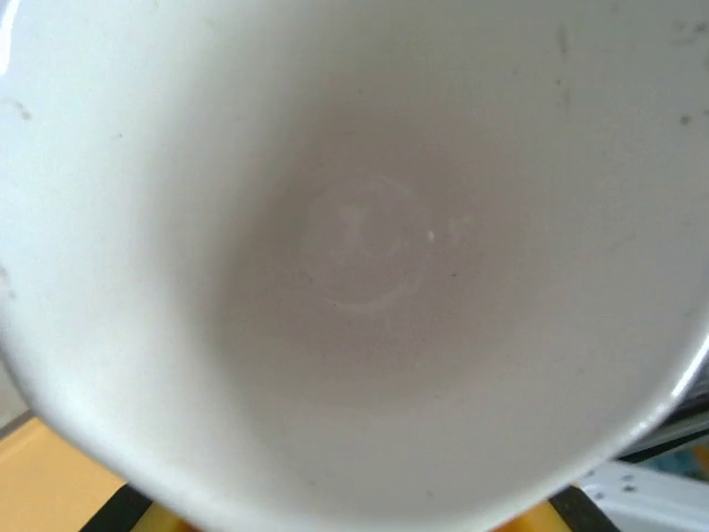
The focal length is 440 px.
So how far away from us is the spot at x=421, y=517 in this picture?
Approx. 53 millimetres.
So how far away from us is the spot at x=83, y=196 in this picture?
Approx. 63 millimetres.
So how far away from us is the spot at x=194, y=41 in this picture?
Approx. 76 millimetres.
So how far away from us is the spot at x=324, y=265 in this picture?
Approx. 130 millimetres.
